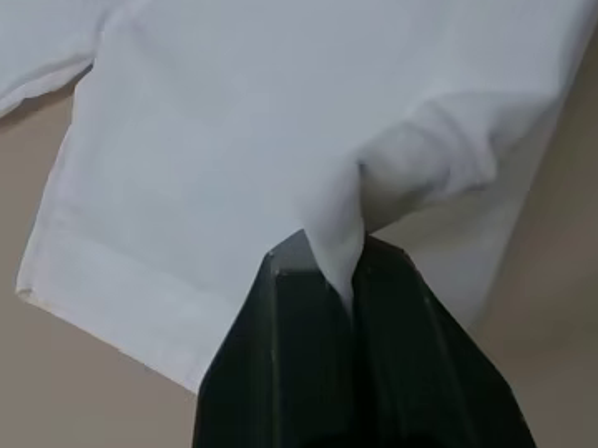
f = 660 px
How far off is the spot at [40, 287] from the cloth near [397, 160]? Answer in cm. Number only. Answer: 18.7
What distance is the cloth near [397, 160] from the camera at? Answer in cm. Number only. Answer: 8.0
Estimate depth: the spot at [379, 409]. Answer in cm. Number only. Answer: 6.4
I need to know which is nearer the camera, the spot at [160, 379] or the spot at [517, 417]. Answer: spot at [517, 417]
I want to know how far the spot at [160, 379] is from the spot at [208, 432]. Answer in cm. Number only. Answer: 14.9
